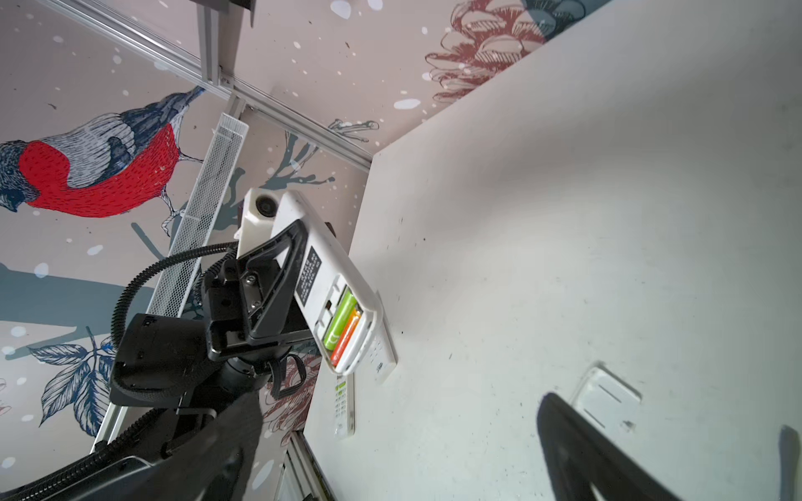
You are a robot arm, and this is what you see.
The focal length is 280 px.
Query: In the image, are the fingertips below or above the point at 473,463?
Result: above
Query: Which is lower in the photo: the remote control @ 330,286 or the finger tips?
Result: the finger tips
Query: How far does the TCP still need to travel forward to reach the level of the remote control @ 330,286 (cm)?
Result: 8 cm
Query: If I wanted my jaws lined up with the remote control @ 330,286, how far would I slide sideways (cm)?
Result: 4 cm left
